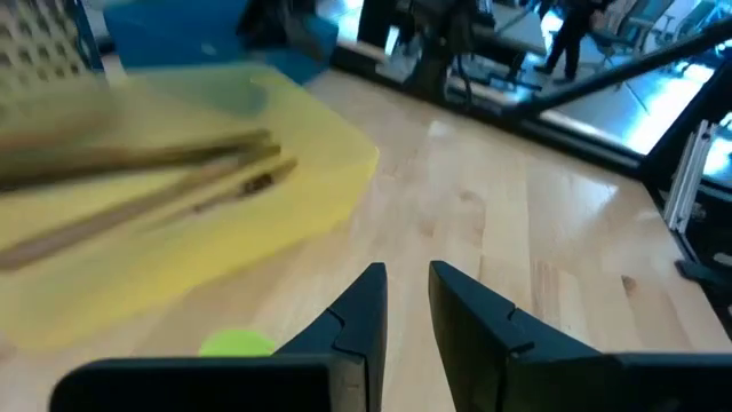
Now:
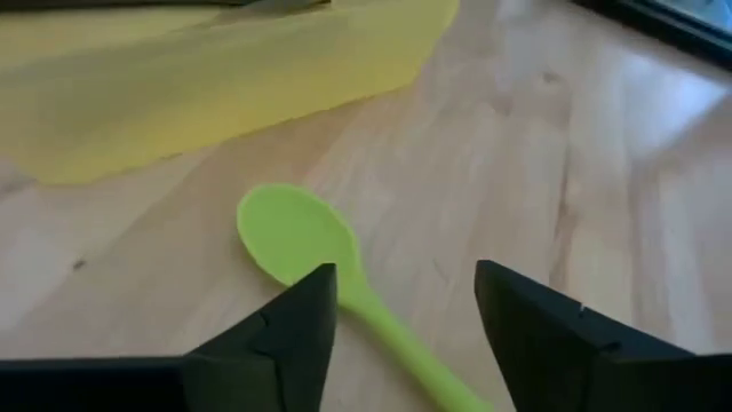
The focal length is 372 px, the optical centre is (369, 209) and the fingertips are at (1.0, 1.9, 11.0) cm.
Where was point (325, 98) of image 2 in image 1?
[272, 243]
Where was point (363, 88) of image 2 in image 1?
[303, 231]
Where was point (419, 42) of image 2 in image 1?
[349, 190]
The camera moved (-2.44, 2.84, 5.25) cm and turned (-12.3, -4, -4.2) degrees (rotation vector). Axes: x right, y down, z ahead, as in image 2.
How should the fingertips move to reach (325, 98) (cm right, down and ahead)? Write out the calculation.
Same point in image 1: (272, 243)
Lens distortion: small
Corrected for the turn = (272, 243) rotated by (12.3, 4, 4.2) degrees = (300, 157)
Disparity in y = 157 − 98 = 59 px
Pixels from centre = 157 − 209 = -52 px
Depth = (focal length × move down − pixels from centre × move ahead) ÷ disparity = (372 × 2.84 − (-52) × 5.25) ÷ 59 = (1056.48 − (-273)) ÷ 59 = 1329.48 ÷ 59 = 22.5 cm
Right of the camera = (x − centre x) × depth ÷ focal length = (325 − 369) × 22.5 ÷ 372 = -2.7 cm
Down from the camera = (y − centre y) × depth ÷ focal length = (98 − 209) × 22.5 ÷ 372 = -6.7 cm
Offset = (right, down, depth) − fingertips = (-2.7, -6.7, 22.5) − (1.0, 1.9, 11.0) = (-3.7, -8.6, 11.5) cm
If I closed now, would that point be between the fingertips? no
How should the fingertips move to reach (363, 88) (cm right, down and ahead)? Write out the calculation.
Same point in image 1: (303, 231)
Lens distortion: small
Corrected for the turn = (303, 231) rotated by (12.3, 4, 4.2) degrees = (330, 147)
Disparity in y = 147 − 88 = 59 px
Pixels from centre = 147 − 209 = -62 px
Depth = (focal length × move down − pixels from centre × move ahead) ÷ disparity = (372 × 2.84 − (-62) × 5.25) ÷ 59 = (1056.48 − (-325.5)) ÷ 59 = 1381.98 ÷ 59 = 23.4 cm
Right of the camera = (x − centre x) × depth ÷ focal length = (363 − 369) × 23.4 ÷ 372 = -0.4 cm
Down from the camera = (y − centre y) × depth ÷ focal length = (88 − 209) × 23.4 ÷ 372 = -7.6 cm
Offset = (right, down, depth) − fingertips = (-0.4, -7.6, 23.4) − (1.0, 1.9, 11.0) = (-1.4, -9.5, 12.4) cm
If I closed now, would that point be between the fingertips? no
